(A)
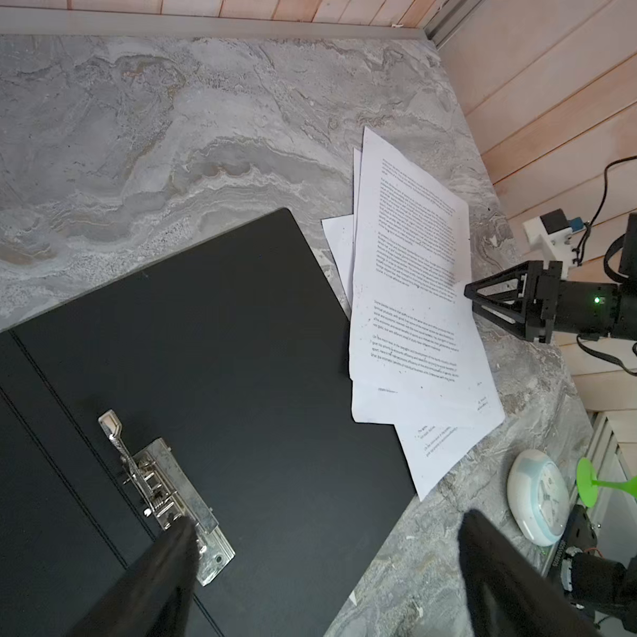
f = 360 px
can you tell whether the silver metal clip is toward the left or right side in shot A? left
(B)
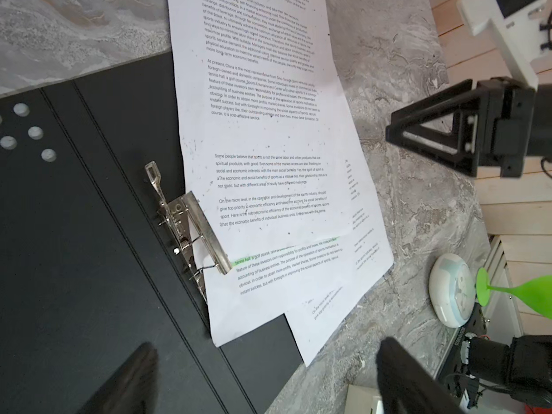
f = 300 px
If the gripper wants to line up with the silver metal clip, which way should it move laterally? left
